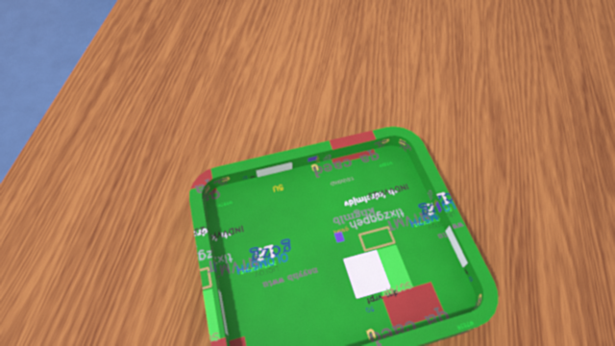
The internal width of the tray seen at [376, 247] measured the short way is 0.13 meters.
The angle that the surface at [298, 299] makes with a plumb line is 90°.
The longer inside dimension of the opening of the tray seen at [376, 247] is 0.16 meters.
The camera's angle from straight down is 30°.
